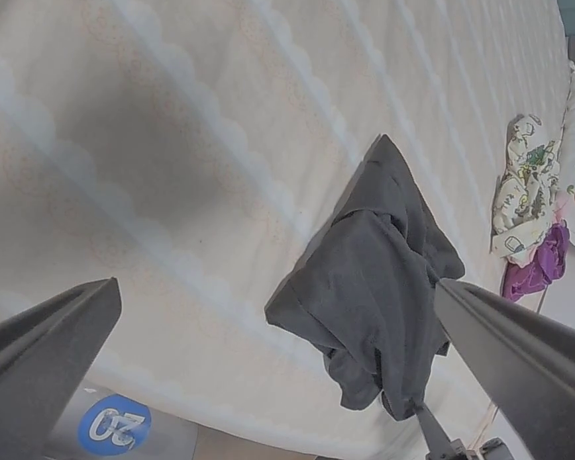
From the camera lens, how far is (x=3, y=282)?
144mm

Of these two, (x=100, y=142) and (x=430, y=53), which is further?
(x=430, y=53)

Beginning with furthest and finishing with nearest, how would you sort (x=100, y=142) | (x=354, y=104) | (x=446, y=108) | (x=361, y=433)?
1. (x=361, y=433)
2. (x=446, y=108)
3. (x=354, y=104)
4. (x=100, y=142)

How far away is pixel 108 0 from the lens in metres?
0.132

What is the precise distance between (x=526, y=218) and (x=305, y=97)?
508 millimetres

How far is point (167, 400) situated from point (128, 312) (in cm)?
8.5

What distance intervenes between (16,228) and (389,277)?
270 mm

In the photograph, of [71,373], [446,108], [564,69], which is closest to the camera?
[71,373]

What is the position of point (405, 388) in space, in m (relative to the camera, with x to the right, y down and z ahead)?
(0.133, 0.189, 0.392)

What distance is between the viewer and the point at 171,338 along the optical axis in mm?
215

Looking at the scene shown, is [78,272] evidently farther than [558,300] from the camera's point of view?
No

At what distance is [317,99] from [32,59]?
0.613ft

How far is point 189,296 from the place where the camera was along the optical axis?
0.701 ft

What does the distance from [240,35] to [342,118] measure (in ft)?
0.359

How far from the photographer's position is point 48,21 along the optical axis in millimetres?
118

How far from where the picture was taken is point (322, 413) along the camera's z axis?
0.354 metres

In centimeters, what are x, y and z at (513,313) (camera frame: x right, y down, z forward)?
(5.0, 2.2, 7.2)

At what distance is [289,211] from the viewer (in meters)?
0.249

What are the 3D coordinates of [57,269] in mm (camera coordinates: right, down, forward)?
(-115, 26, 159)

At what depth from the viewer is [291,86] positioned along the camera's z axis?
0.221m

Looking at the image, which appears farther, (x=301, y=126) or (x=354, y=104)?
(x=354, y=104)

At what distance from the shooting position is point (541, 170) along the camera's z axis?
1.904 feet

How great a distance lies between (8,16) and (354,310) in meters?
0.296
